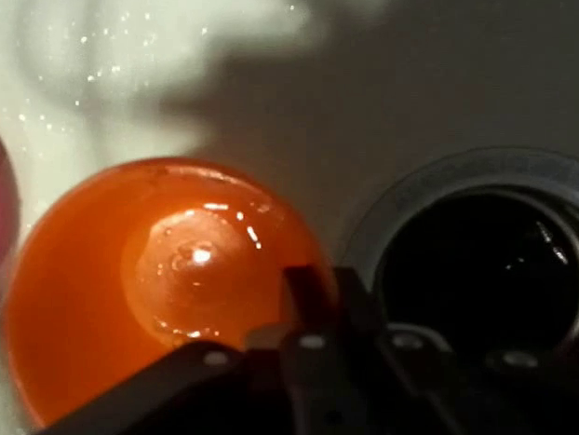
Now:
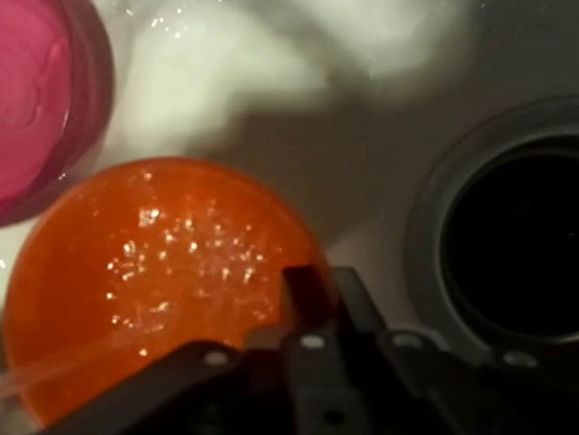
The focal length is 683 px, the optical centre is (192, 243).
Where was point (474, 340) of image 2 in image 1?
hidden
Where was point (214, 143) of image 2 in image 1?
hidden
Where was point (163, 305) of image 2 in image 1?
out of view
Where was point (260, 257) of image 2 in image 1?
hidden
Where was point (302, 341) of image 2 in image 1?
on the gripper
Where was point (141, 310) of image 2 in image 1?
out of view
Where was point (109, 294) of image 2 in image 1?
out of view
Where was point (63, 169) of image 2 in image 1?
out of view
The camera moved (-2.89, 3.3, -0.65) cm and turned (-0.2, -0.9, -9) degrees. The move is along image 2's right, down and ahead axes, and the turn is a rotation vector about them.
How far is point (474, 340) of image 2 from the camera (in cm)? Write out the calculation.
Match in image 1: hidden, so can't triangulate
Estimated depth ≈ 25.7 cm
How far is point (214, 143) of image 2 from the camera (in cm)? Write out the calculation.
Match in image 1: hidden, so can't triangulate
Estimated depth ≈ 27.5 cm
